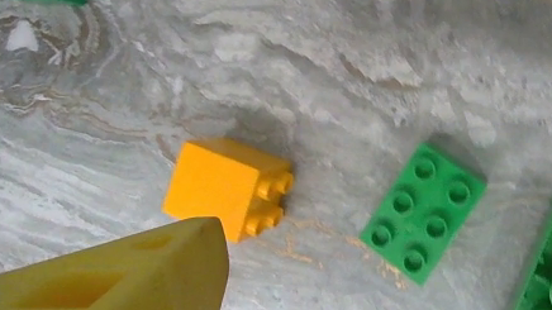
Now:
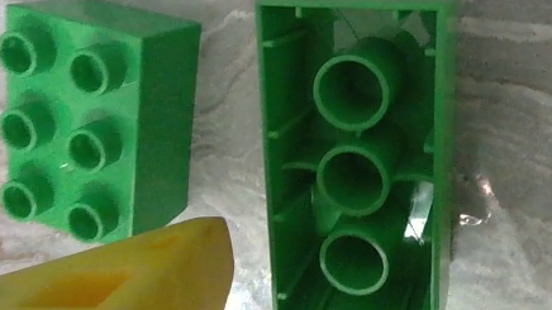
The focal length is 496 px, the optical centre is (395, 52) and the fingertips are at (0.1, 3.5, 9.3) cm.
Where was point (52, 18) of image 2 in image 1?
[441, 157]
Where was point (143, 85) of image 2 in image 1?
[473, 206]
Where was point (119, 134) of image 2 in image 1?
[448, 225]
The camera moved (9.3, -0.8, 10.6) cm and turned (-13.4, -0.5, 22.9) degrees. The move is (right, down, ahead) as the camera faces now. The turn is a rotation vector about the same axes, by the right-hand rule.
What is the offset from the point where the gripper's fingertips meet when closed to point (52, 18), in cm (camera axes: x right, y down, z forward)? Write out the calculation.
Match in image 1: (441, 157)
Lens distortion: small
With the camera's turn undone = (441, 157) rotated by (13.4, 0.5, -22.9) degrees = (458, 16)
Parallax in x = 458 - 52 = 406 px
Pixels from centre = 458 - 395 = 63 px
Depth = (focal length * move right - pixels from centre * move ahead) / parallax = (496 * 9.3 - 63 * 10.6) / 406 = (4612.8 - 667.8) / 406 = 3945 / 406 = 9.7 cm
Right of the camera = (x - centre x) * depth / focal length = (52 - 395) * 9.7 / 496 = -6.7 cm
Down from the camera = (y - centre y) * depth / focal length = (18 - 52) * 9.7 / 496 = -0.7 cm
From the fingertips = (right, down, depth) - fingertips = (-6.7, -0.7, 9.7) - (0.1, 3.5, 9.3) = (-6.8, -4.2, 0.4) cm
Is that point where the fingertips would close? no
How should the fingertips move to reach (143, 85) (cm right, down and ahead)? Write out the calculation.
Match in image 1: (473, 206)
Lens distortion: small
With the camera's turn undone = (473, 206) rotated by (13.4, 0.5, -22.9) degrees = (504, 47)
Parallax in x = 504 - 143 = 361 px
Pixels from centre = 504 - 395 = 109 px
Depth = (focal length * move right - pixels from centre * move ahead) / parallax = (496 * 9.3 - 109 * 10.6) / 361 = (4612.8 - 1155.4) / 361 = 3457.4 / 361 = 9.6 cm
Right of the camera = (x - centre x) * depth / focal length = (143 - 395) * 9.6 / 496 = -4.9 cm
Down from the camera = (y - centre y) * depth / focal length = (85 - 52) * 9.6 / 496 = 0.6 cm
From the fingertips = (right, down, depth) - fingertips = (-4.9, 0.6, 9.6) - (0.1, 3.5, 9.3) = (-5.0, -2.9, 0.3) cm
Is that point where the fingertips would close? no
